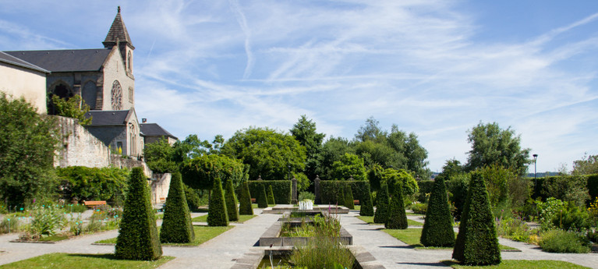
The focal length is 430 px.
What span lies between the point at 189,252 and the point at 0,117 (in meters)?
15.6

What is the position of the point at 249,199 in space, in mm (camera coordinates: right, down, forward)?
(-2777, 3703, 24484)

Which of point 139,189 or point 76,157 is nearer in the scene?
point 139,189

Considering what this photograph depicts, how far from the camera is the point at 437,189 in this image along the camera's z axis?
38.2 ft

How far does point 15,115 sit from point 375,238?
61.2 ft

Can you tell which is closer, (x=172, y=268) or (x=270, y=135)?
(x=172, y=268)

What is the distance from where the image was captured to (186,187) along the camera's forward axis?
29.2 meters

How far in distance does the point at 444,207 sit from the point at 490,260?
2.70m

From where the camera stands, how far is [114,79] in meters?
57.6

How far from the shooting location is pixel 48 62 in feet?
181

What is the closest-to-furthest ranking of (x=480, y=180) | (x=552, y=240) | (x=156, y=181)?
1. (x=480, y=180)
2. (x=552, y=240)
3. (x=156, y=181)

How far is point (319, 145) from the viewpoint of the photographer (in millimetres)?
53375

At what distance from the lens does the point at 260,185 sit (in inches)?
1484

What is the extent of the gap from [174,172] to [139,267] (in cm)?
430

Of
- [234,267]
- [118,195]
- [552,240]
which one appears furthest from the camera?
[118,195]

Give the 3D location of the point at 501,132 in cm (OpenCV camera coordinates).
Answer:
(2342, -18, 5003)

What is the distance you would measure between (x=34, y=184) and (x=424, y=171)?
5246 centimetres

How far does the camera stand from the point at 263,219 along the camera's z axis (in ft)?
72.2

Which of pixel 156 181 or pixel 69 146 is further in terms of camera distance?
pixel 156 181

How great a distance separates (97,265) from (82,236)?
230 inches

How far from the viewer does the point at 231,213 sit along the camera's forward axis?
19.8 m

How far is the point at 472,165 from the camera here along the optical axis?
165 feet

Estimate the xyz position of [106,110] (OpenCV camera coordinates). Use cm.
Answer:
(-2402, -301, 5400)
